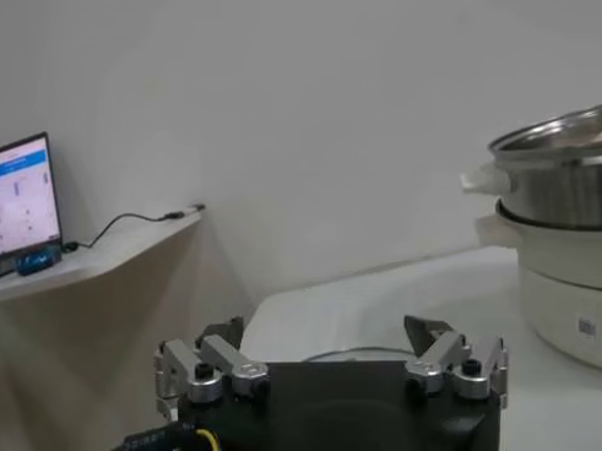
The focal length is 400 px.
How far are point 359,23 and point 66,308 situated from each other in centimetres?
88.7

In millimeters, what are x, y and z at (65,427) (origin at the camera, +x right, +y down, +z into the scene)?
(-618, 528, 1046)

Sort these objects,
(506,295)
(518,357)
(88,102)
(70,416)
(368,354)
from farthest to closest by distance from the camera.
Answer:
(70,416) → (88,102) → (506,295) → (368,354) → (518,357)

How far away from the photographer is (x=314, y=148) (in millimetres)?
764

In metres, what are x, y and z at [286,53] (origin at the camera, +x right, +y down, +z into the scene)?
(-0.027, -0.311, 0.730)

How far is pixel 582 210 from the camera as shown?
32.6 centimetres

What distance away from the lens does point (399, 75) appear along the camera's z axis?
2.322 feet

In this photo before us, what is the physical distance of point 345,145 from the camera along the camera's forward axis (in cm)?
75.4

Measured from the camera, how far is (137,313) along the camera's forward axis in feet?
3.016

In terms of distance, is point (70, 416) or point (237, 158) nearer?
point (237, 158)

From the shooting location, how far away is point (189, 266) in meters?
0.870

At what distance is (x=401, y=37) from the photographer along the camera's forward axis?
69.2 centimetres

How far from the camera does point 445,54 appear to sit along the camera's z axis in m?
0.687

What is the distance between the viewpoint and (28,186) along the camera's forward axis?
82.8 cm

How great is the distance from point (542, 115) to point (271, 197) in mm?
506

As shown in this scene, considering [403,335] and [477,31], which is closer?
[403,335]

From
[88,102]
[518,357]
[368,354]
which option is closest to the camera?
[518,357]

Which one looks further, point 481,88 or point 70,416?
point 70,416

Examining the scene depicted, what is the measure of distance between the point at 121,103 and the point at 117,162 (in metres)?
0.119

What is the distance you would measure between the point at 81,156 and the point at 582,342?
0.904 metres

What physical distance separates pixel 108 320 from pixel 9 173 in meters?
0.381

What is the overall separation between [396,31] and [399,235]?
366 mm

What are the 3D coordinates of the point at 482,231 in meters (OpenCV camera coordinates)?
(0.204, 0.006, 0.449)
